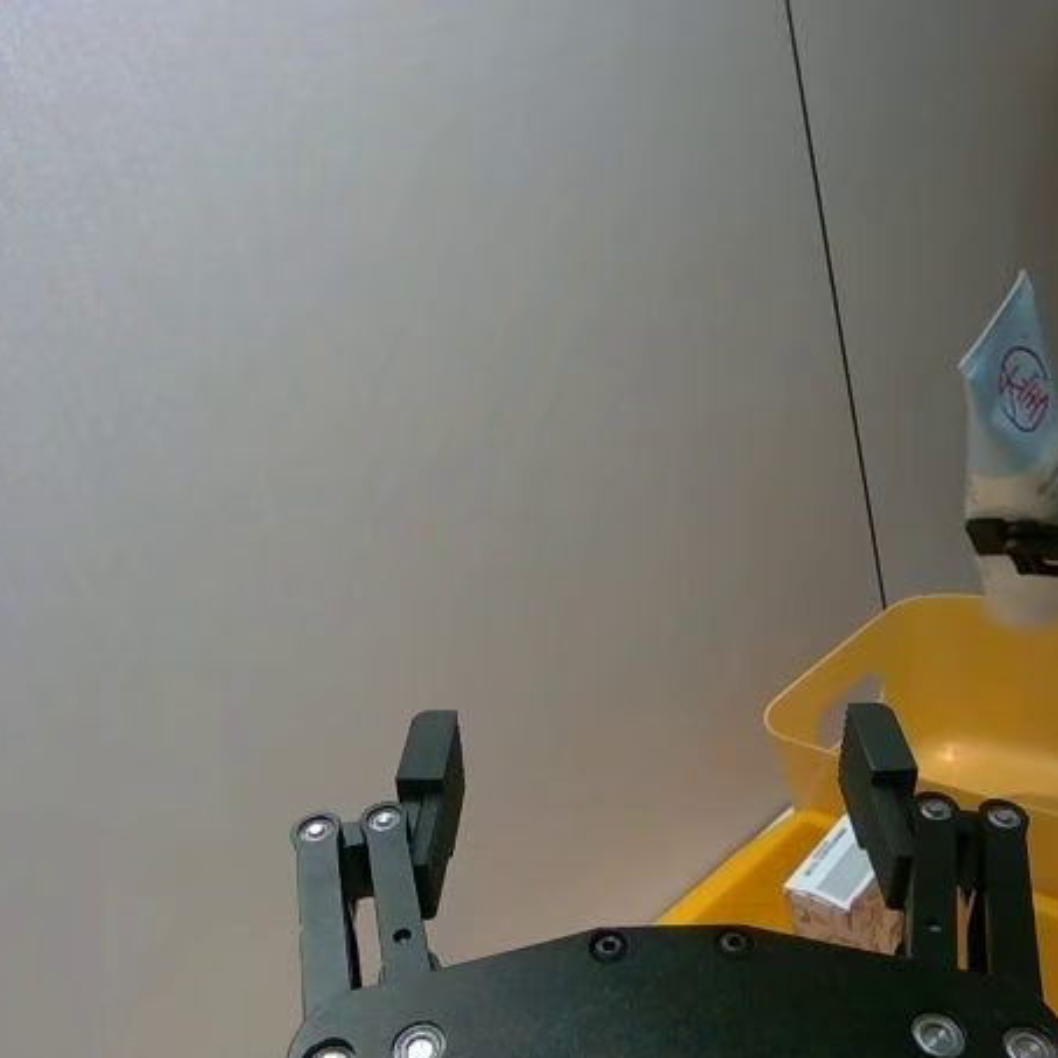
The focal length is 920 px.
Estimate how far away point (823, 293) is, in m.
0.629
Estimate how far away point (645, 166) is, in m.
0.513
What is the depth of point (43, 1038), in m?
0.352
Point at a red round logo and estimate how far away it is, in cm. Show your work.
Location: (1026, 395)
Edges: (1024, 346), (1024, 430)
Apparent size = 430 - 346 = 84 px
Real size ≈ 3.6 cm
Distance from the camera = focal length * real size / apparent size = 920 * 3.6 / 84 = 39.4 cm
